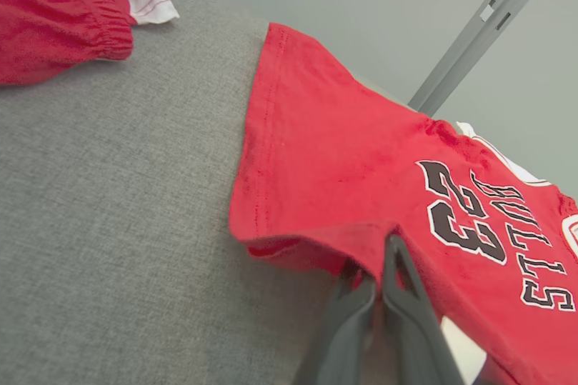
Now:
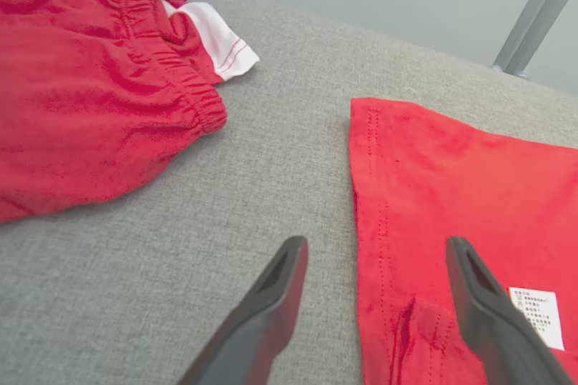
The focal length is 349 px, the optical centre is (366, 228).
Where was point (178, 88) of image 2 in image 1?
[87, 6]
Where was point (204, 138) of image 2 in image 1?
[103, 63]
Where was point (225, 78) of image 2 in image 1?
[139, 22]
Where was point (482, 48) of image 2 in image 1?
[397, 92]
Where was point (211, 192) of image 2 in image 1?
[98, 110]
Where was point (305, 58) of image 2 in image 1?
[226, 33]
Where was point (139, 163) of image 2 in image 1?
[26, 58]
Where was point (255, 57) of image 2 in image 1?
[175, 13]
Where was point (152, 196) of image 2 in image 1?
[31, 97]
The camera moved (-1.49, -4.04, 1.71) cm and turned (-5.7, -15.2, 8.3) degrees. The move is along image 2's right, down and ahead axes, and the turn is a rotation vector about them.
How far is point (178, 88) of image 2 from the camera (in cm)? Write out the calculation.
Match in image 1: (87, 6)
Lens distortion: too large to triangulate
Depth ~ 16.6 cm
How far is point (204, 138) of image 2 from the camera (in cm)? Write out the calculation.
Match in image 1: (103, 63)
Lens distortion: too large to triangulate
Depth ~ 18.6 cm
